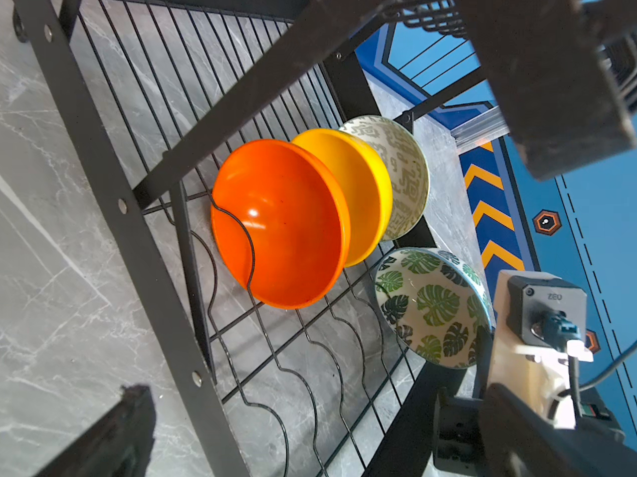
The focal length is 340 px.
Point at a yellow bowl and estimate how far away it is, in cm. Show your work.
Location: (357, 168)
Edge pixels: (328, 129), (377, 243)
Size in the image = sqrt((377 - 328)^2 + (243 - 129)^2) = 124 px
Real size: about 9.0 cm
Depth = focal length * real size / size in the image = 340 * 9.0 / 124 = 24.7 cm
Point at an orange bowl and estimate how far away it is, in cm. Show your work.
Location: (277, 187)
Edge pixels: (280, 141), (280, 308)
Size in the image = 308 - 141 = 167 px
Real size: about 11.1 cm
Depth = focal length * real size / size in the image = 340 * 11.1 / 167 = 22.6 cm
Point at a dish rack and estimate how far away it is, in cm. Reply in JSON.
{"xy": [220, 43], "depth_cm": 32.7}
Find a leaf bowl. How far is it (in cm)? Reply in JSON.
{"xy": [431, 291], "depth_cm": 36.6}
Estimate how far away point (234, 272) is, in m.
0.261
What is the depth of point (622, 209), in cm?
55.7
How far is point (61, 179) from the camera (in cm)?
21.3
